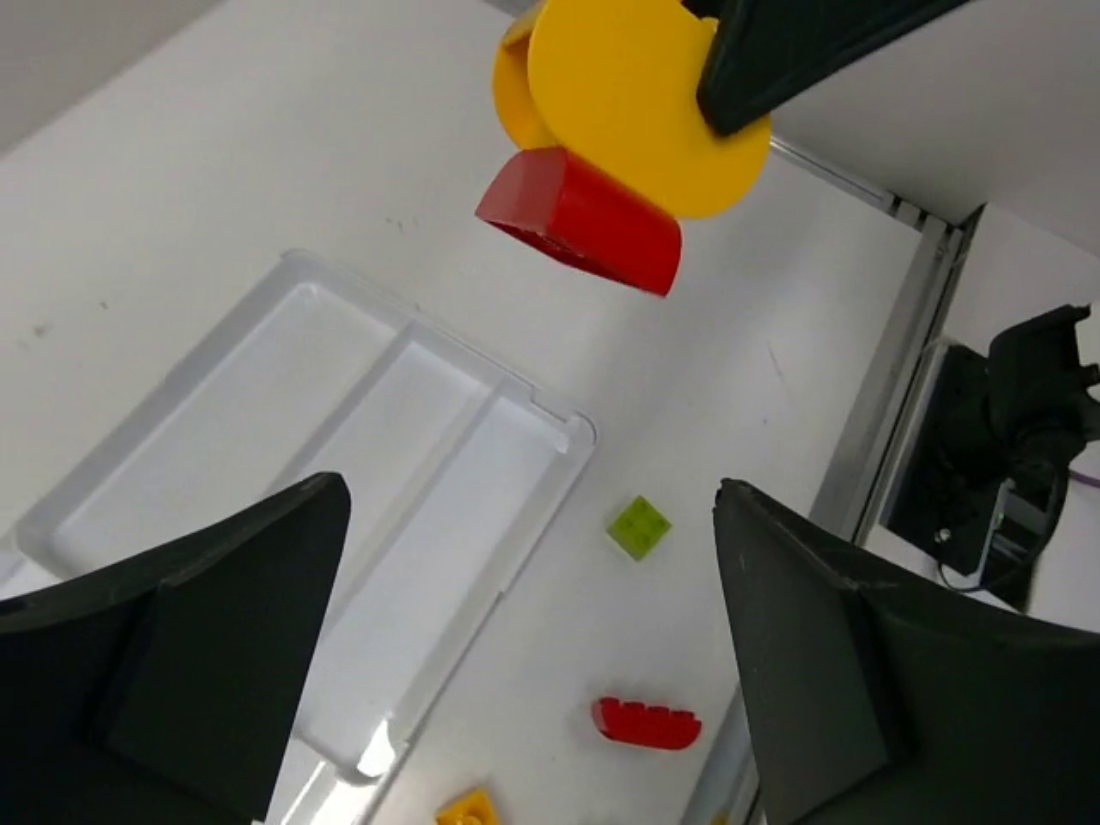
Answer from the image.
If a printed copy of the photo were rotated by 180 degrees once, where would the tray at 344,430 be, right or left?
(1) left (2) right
2
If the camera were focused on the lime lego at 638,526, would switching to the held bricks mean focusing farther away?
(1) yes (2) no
2
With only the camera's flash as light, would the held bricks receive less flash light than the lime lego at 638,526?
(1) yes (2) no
2
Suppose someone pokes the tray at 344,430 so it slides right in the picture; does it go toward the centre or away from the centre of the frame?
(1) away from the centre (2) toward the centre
2
